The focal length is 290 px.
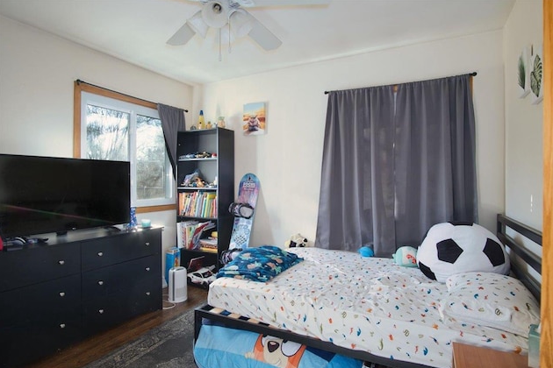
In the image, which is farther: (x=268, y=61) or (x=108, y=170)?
(x=268, y=61)

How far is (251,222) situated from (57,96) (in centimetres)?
225

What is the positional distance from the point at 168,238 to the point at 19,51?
2.30 metres

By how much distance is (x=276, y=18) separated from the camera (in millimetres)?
2330

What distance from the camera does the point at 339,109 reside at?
3.04 m

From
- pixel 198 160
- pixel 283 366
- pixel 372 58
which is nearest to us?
pixel 283 366

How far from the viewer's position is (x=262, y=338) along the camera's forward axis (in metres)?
1.88

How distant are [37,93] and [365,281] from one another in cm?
308

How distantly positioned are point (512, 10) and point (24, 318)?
4.14 m

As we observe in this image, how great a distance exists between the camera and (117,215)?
2.69 m

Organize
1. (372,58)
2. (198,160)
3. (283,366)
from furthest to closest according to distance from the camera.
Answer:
(198,160) → (372,58) → (283,366)

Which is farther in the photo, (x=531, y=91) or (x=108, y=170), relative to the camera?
(x=108, y=170)

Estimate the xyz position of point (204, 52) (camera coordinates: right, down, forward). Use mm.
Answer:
(-725, -1341, 2971)

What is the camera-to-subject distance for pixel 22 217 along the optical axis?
83.1 inches

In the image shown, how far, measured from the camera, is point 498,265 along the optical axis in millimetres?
1876

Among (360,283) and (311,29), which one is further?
(311,29)

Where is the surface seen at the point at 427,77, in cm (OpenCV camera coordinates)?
(142, -100, 274)

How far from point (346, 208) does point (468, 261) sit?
1236mm

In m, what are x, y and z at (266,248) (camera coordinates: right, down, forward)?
(-0.09, 0.57, 2.58)

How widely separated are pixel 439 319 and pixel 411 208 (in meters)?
1.35

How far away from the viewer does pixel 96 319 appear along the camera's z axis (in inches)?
92.8

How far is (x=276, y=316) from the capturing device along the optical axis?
185cm

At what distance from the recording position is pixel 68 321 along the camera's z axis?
2.18 meters
